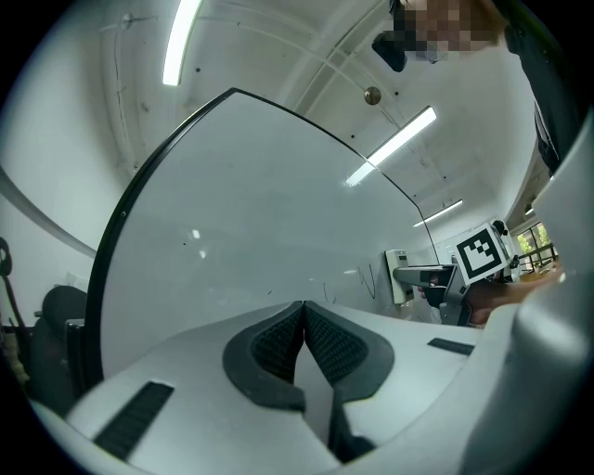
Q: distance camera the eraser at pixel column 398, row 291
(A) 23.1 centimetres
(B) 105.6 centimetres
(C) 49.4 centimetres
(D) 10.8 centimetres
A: (A)
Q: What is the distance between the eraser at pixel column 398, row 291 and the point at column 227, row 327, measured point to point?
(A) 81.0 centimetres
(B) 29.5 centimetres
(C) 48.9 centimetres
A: (B)
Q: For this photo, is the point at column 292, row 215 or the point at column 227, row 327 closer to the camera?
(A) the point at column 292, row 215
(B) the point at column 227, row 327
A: (B)
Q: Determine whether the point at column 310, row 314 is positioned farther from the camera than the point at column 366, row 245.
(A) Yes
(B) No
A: (B)
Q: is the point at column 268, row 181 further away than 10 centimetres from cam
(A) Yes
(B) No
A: (A)
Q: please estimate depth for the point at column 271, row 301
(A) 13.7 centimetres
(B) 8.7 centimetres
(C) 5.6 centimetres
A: (A)
